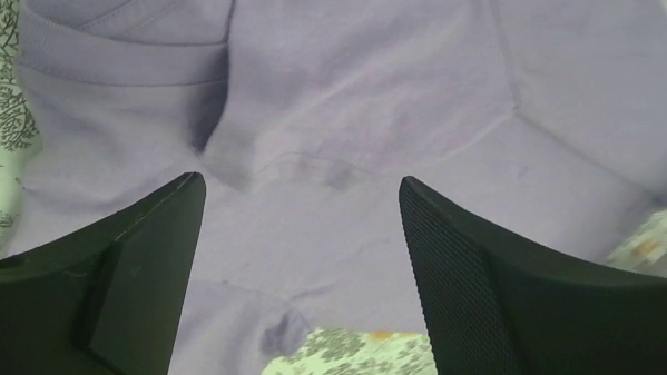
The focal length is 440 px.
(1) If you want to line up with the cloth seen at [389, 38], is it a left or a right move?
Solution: Confirmed: right.
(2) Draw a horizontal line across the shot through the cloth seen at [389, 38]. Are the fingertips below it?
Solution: Yep.
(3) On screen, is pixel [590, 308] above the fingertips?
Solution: Nope.
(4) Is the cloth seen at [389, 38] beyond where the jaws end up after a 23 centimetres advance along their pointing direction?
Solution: nope
